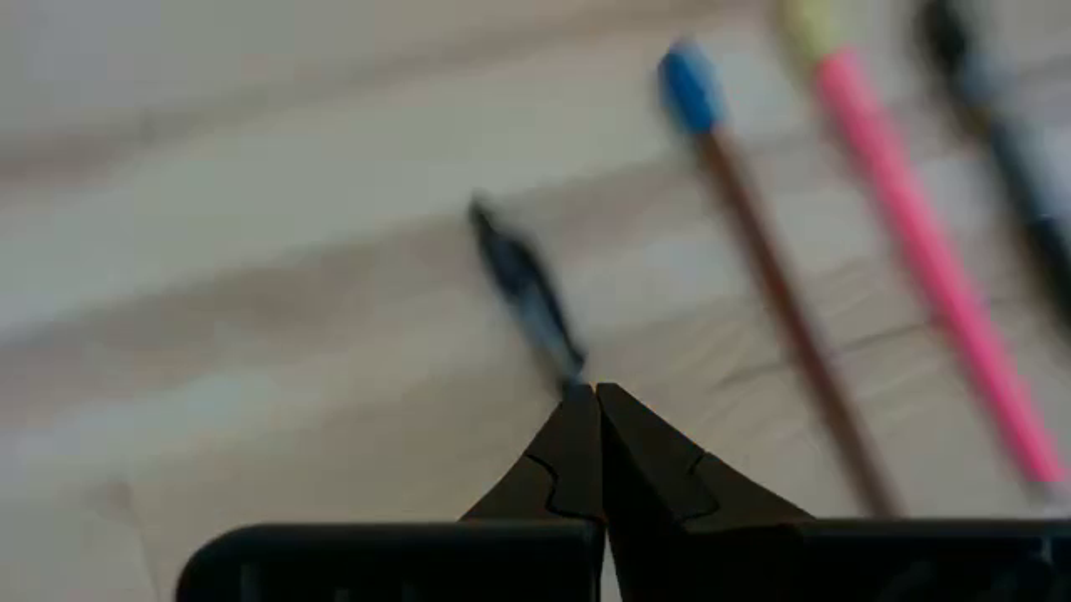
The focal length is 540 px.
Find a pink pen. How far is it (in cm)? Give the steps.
Location: (849, 99)
Opposite edges: (903, 257), (943, 236)
Span in pixels = √((943 - 903)² + (257 - 236)²) = 45 px
True span ≈ 1.4 cm
Depth = focal length · true span / span in pixels = 540 · 1.4 / 45 = 16.8 cm
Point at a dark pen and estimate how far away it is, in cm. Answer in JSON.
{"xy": [961, 64], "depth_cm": 17.1}
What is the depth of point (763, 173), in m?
0.166
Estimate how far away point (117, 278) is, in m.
0.152
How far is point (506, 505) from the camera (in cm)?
6.0
